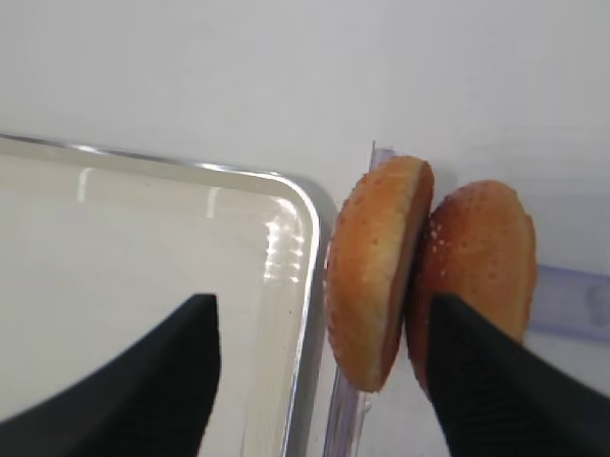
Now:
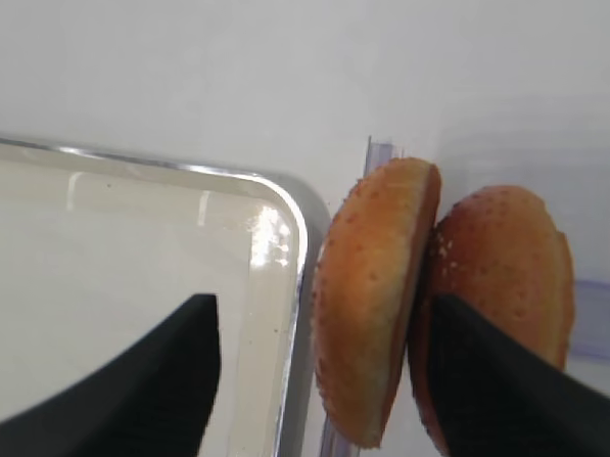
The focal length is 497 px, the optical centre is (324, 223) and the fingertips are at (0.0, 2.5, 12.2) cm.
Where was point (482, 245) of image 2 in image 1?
[464, 226]
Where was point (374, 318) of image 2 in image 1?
[375, 275]
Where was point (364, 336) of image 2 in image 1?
[367, 290]
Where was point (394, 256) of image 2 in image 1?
[392, 227]
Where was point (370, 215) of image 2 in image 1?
[373, 197]
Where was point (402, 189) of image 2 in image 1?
[399, 178]
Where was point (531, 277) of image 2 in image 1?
[502, 249]
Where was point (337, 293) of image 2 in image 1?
[346, 258]
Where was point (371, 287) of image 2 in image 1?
[373, 251]
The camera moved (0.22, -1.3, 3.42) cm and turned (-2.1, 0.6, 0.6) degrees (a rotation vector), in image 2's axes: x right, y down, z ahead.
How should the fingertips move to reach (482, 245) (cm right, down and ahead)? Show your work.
In image 1: (464, 226)
Lens distortion: small
Corrected for the turn = (464, 226) rotated by (2.1, -0.6, -0.6) degrees = (458, 206)
Parallax in y = 206 - 245 = -39 px
Pixels from centre = 206 - 223 = -17 px
Depth = (focal length × move down - pixels from centre × move ahead) / parallax = (497 × (-1.3) - (-17) × 3.42) / (-39) = (-646.1 - (-58.14)) / (-39) = -587.96 / (-39) = 15.1 cm
Right of the camera = (x - centre x) × depth / focal length = (482 - 324) × 15.1 / 497 = 4.8 cm
Down from the camera = (y - centre y) × depth / focal length = (245 - 223) × 15.1 / 497 = 0.7 cm
From the fingertips = (right, down, depth) - fingertips = (4.8, 0.7, 15.1) - (0.0, 2.5, 12.2) = (4.8, -1.8, 2.9) cm
If I closed now, would that point be between the fingertips? no
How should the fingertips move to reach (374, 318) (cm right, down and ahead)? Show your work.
In image 1: (375, 275)
Lens distortion: small
Corrected for the turn = (375, 275) rotated by (2.1, -0.6, -0.6) degrees = (370, 256)
Parallax in y = 256 - 318 = -62 px
Pixels from centre = 256 - 223 = 33 px
Depth = (focal length × move down - pixels from centre × move ahead) / parallax = (497 × (-1.3) - 33 × 3.42) / (-62) = (-646.1 - 112.86) / (-62) = -758.96 / (-62) = 12.2 cm
Right of the camera = (x - centre x) × depth / focal length = (374 - 324) × 12.2 / 497 = 1.2 cm
Down from the camera = (y - centre y) × depth / focal length = (318 - 223) × 12.2 / 497 = 2.3 cm
From the fingertips = (right, down, depth) - fingertips = (1.2, 2.3, 12.2) - (0.0, 2.5, 12.2) = (1.2, -0.2, 0.0) cm
If I closed now, would that point be between the fingertips? yes
